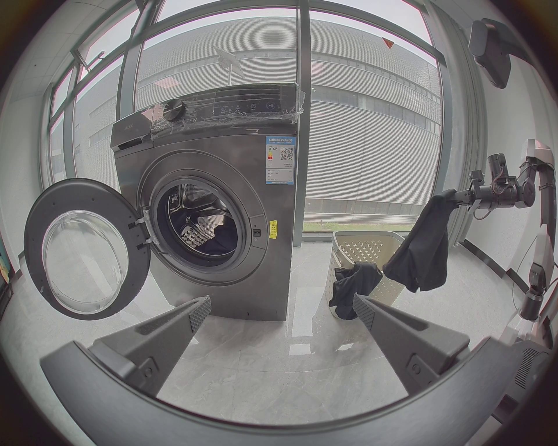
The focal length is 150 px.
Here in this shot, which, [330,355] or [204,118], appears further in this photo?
[330,355]

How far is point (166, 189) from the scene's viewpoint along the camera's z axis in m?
0.36

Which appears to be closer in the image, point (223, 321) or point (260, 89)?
point (260, 89)

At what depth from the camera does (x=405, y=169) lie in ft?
3.48

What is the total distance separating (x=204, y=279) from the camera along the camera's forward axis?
50.0cm

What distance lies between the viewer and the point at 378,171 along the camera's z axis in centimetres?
107.4

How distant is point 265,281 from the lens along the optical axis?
0.48 m

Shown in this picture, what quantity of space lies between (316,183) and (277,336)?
3.312 ft

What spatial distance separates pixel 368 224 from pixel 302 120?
104.8 centimetres

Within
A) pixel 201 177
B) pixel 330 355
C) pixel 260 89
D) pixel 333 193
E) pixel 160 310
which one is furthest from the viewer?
pixel 333 193

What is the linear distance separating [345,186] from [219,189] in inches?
41.07

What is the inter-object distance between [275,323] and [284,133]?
2.348 feet

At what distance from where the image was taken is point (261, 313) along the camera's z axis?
570mm

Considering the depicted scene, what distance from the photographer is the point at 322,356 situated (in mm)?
456

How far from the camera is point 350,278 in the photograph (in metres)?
0.45

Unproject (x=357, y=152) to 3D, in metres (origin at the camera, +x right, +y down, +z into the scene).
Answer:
(0.604, -0.537, 1.015)

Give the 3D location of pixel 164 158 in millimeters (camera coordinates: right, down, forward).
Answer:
(-305, -170, 325)
